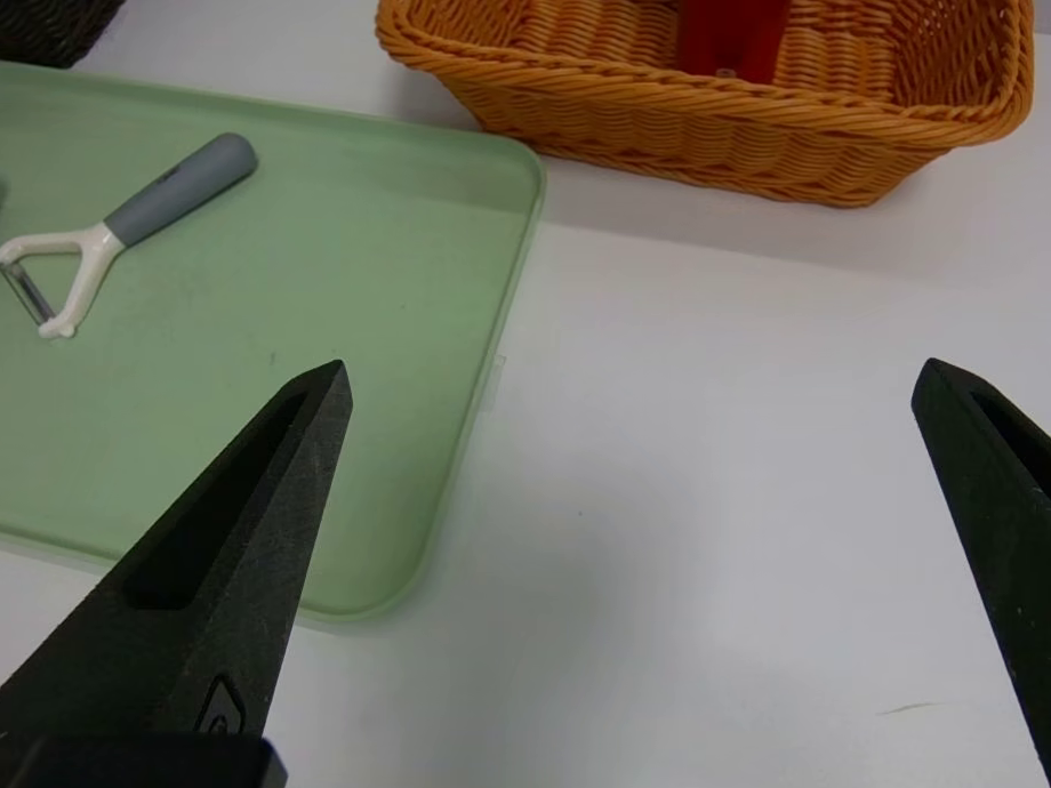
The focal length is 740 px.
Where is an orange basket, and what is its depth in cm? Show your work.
Pixel: (743, 127)
Opposite edges: (460, 103), (1032, 103)
Size in the image = 1032 - 460 = 572 px
Actual size ≈ 26.2 cm
Depth = focal length · actual size / size in the image = 740 · 26.2 / 572 = 33.9 cm
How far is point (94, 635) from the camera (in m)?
0.070
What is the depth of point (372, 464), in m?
0.335
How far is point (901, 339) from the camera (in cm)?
35.9
